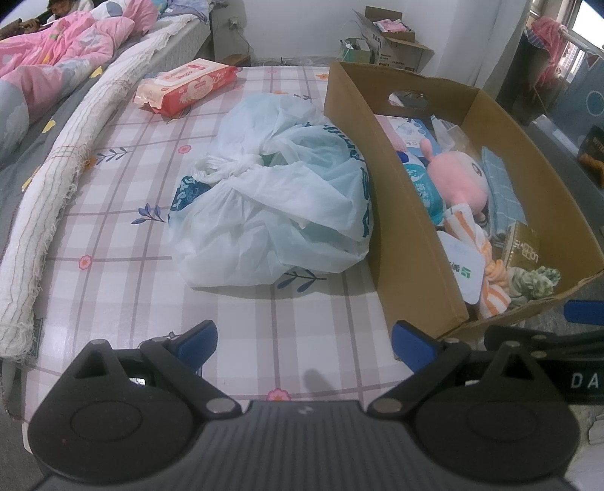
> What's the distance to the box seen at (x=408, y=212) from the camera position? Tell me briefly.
It's roughly 20.3 centimetres from the lens.
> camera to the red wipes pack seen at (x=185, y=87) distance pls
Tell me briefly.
Around 40.5 centimetres.
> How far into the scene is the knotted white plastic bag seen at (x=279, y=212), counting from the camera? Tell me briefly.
Around 22.3 centimetres.
